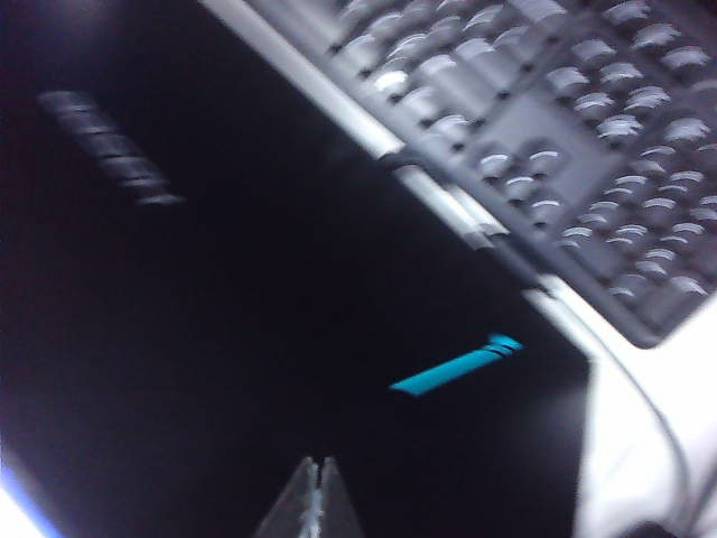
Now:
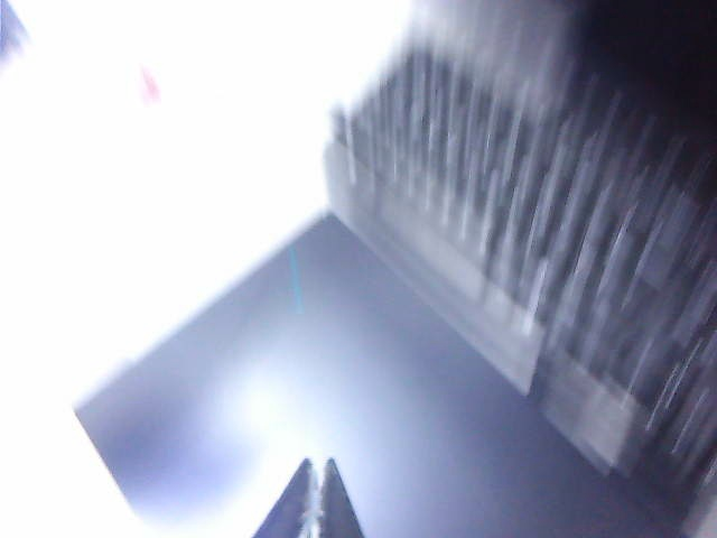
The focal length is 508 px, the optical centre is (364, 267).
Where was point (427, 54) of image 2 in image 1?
out of view
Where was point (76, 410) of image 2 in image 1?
out of view
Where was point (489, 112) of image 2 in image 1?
out of view
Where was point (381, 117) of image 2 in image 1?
out of view
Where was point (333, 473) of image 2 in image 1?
on the gripper
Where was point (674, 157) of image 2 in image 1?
out of view
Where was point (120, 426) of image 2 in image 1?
out of view
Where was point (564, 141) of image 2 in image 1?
out of view
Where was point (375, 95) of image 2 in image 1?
out of view
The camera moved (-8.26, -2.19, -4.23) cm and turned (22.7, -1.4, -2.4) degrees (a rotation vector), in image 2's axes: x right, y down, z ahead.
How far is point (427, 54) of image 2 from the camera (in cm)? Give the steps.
Same point in image 1: out of view, so can't triangulate
Depth by eye ≈ 45.1 cm
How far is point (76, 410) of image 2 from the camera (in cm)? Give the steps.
Same point in image 1: out of view, so can't triangulate
Depth by eye ≈ 35.9 cm
